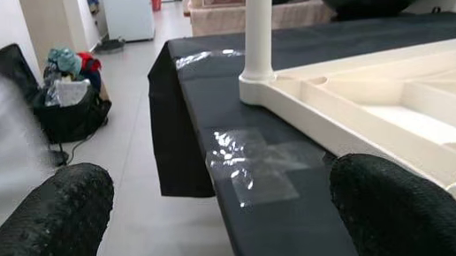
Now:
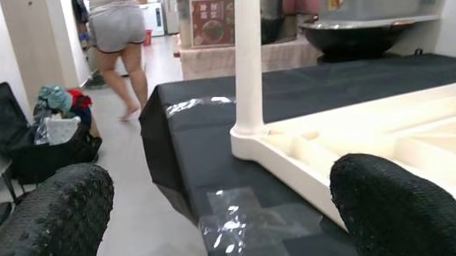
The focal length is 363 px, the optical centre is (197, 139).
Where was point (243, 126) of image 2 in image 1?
[251, 72]
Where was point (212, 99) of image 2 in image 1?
[222, 52]
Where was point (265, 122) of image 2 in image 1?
[274, 69]
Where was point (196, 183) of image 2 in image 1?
[204, 124]
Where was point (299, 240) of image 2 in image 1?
[302, 171]
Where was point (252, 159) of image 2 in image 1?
[259, 104]
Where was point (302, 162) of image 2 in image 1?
[309, 105]
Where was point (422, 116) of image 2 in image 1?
[433, 64]
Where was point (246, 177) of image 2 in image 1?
[253, 120]
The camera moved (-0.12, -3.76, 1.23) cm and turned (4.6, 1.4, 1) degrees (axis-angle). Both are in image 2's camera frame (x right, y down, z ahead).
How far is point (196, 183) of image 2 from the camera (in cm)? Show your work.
In image 1: (204, 124)
Lens distortion: small
Corrected for the turn = (204, 124) rotated by (-4.6, -1.4, -1) degrees = (195, 153)
Parallax in y = 153 - 183 = -30 px
Pixels from centre = 153 - 139 = 14 px
Depth = (focal length * move down - pixels from centre * move ahead) / parallax = (363 * (-3.76) - 14 * 1.23) / (-30) = (-1364.88 - 17.22) / (-30) = -1382.1 / (-30) = 46.1 cm
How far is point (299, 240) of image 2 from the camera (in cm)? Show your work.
In image 1: (302, 171)
Lens distortion: small
Corrected for the turn = (302, 171) rotated by (-4.6, -1.4, -1) degrees = (294, 199)
Parallax in y = 199 - 240 = -41 px
Pixels from centre = 199 - 139 = 60 px
Depth = (focal length * move down - pixels from centre * move ahead) / parallax = (363 * (-3.76) - 60 * 1.23) / (-41) = (-1364.88 - 73.8) / (-41) = -1438.68 / (-41) = 35.1 cm
